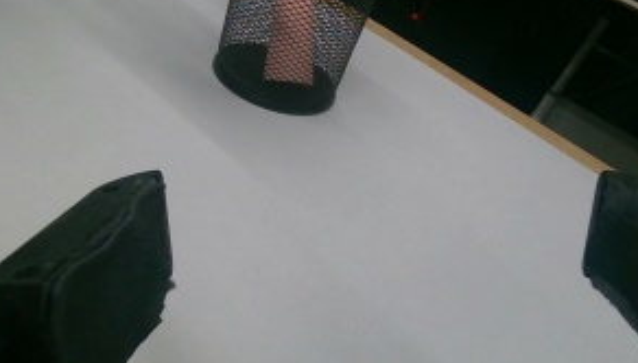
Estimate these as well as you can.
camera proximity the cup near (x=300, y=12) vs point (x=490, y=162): cup near (x=300, y=12)
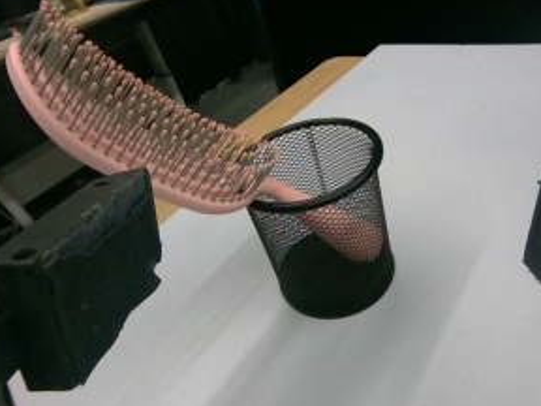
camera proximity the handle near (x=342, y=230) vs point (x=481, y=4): handle near (x=342, y=230)
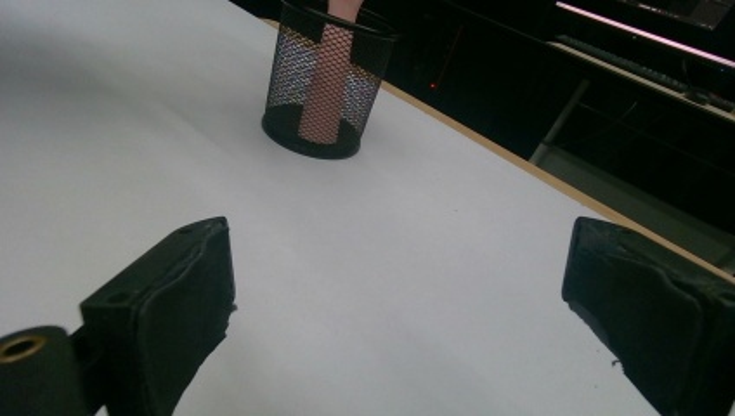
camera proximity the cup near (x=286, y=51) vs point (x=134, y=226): point (x=134, y=226)
